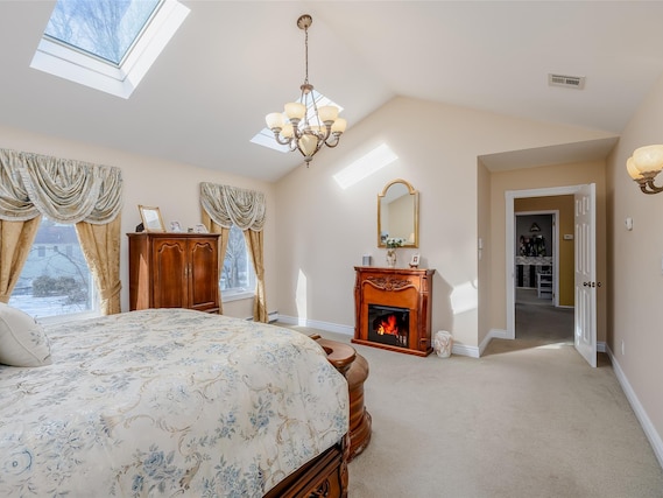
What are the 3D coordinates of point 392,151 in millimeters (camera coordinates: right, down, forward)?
(802, -1296, 4692)

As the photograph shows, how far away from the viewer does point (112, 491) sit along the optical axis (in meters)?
0.93

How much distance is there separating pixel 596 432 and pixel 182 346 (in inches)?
110

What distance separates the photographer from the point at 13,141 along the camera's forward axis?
305 cm

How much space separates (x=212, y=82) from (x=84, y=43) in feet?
3.42

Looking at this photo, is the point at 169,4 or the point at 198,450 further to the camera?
the point at 169,4

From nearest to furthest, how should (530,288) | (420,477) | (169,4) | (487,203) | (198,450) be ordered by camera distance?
1. (198,450)
2. (420,477)
3. (169,4)
4. (487,203)
5. (530,288)

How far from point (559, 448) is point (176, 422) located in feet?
7.86

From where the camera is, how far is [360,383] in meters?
2.31

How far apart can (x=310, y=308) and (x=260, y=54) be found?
3.54 meters

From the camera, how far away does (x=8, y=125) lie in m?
3.02

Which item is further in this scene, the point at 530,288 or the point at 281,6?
the point at 530,288

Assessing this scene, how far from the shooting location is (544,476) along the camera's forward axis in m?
2.02

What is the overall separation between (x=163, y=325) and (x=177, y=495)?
1177 mm

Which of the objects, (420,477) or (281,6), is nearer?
(420,477)

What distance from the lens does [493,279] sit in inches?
198

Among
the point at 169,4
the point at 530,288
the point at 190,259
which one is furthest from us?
the point at 530,288

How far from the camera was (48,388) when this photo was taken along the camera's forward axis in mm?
1179

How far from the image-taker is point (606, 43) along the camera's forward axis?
2.15 metres

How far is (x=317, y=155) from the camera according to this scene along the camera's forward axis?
529 cm

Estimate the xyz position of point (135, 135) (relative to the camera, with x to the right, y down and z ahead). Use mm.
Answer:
(-2063, -1191, 3694)

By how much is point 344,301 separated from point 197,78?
333cm

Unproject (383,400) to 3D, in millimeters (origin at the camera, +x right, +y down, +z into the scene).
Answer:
(441, 1275, 2979)
